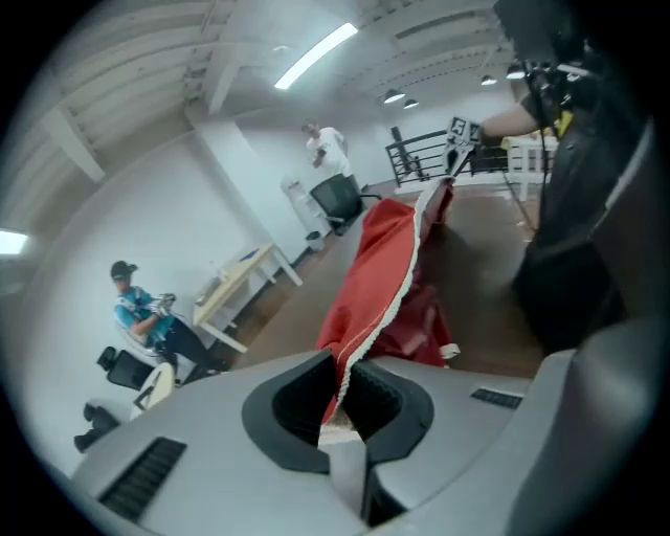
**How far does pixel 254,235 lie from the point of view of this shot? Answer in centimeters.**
~223 cm

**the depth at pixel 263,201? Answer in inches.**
~81 in

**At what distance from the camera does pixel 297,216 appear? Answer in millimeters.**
~2721 mm

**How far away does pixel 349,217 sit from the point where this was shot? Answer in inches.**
~70 in

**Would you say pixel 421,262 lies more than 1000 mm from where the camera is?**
no

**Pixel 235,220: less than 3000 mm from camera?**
yes

